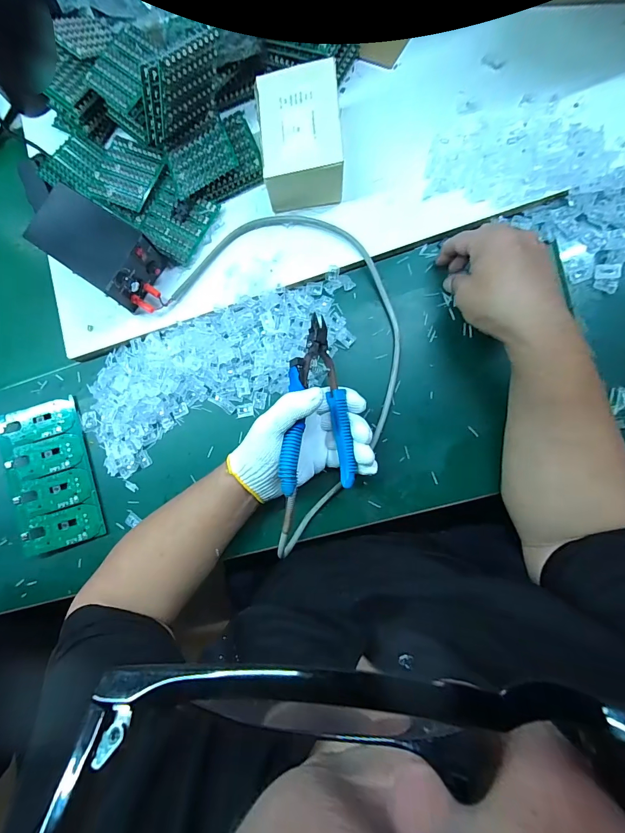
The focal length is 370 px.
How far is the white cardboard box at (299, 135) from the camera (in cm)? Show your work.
Edge pixels: (295, 65), (308, 208)
Physical size ≈ 16.3 cm
Size in the image = √((308 − 295)² + (208 − 65)²) = 144 px
Distance from the camera = focal length × physical size / size in the image = 370 × 16.3 / 144 = 41.9 cm
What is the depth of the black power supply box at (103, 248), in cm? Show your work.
Edge pixels: (35, 212), (157, 296)
Physical size ≈ 18.0 cm
Size in the image = √((157 − 35)² + (296 − 212)²) = 148 px
Distance from the camera = focal length × physical size / size in the image = 370 × 18.0 / 148 = 45.0 cm
